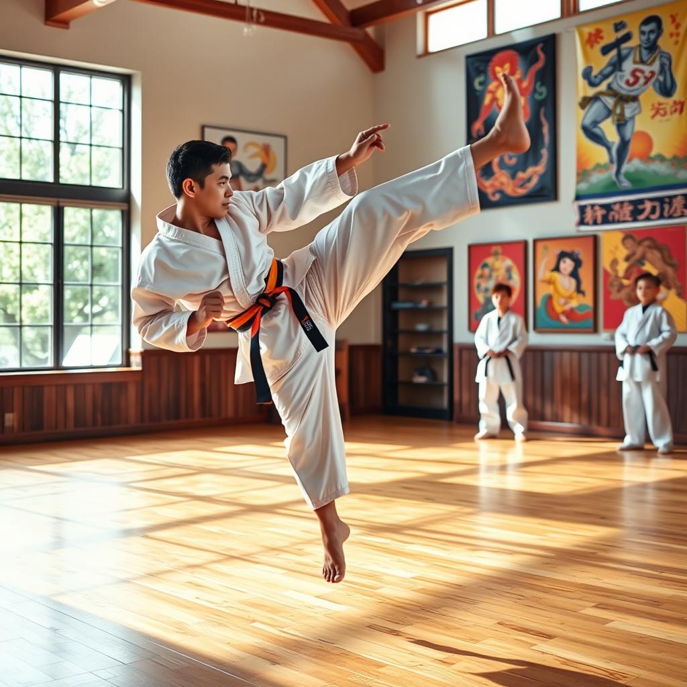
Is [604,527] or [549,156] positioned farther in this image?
[549,156]

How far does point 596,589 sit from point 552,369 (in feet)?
16.1

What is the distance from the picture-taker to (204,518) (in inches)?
167

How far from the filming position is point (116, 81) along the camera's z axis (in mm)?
7676

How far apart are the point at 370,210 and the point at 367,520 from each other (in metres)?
1.93

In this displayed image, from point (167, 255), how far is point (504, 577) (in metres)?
1.64

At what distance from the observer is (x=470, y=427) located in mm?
8211

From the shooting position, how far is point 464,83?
27.6 feet

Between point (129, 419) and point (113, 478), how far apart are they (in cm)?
229

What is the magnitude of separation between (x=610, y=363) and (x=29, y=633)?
578 cm

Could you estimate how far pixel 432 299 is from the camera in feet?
29.5

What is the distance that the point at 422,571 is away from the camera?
3.25 metres

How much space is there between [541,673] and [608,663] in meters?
0.20

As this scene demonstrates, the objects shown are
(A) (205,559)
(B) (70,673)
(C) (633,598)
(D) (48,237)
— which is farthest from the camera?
(D) (48,237)

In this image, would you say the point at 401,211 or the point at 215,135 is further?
the point at 215,135

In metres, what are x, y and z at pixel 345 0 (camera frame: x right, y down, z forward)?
(0.02, -3.45, 8.91)

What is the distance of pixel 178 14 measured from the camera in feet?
25.6

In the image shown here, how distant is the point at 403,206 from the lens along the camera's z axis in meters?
2.64

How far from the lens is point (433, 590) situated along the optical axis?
3.00 m

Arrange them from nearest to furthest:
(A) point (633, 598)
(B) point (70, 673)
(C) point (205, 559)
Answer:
(B) point (70, 673)
(A) point (633, 598)
(C) point (205, 559)

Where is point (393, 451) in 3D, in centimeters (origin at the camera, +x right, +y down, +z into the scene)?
(37, 80, 654)

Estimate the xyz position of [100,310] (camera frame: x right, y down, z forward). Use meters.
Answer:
(-2.09, -0.29, 7.62)

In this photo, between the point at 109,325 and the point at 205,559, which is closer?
the point at 205,559
